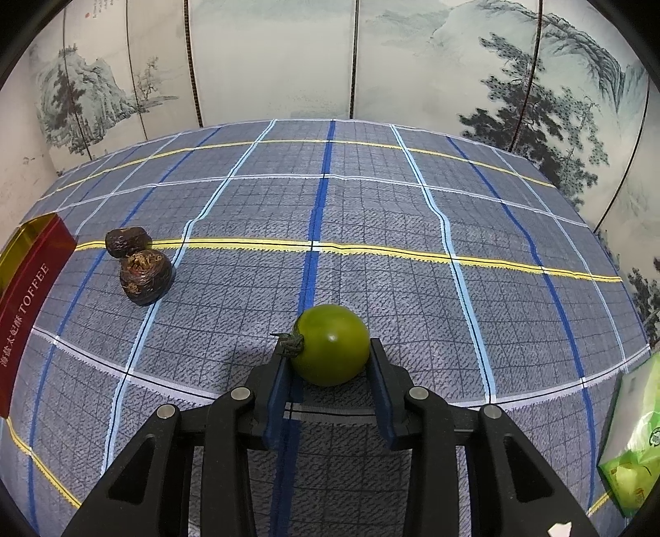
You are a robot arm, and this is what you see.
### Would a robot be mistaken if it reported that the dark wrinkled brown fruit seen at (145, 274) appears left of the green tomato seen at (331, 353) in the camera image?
no

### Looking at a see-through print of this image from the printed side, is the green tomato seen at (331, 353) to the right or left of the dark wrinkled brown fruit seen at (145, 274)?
right

